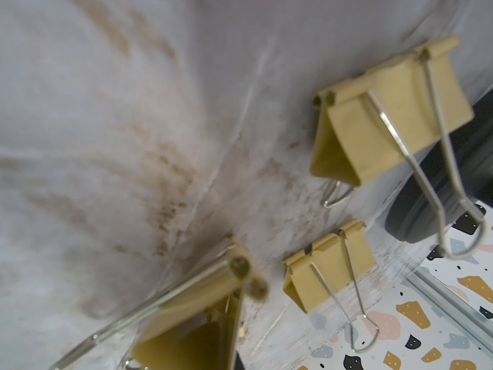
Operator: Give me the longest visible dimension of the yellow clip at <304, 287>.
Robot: 5.2 cm
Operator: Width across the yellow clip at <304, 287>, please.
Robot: 2.8 cm
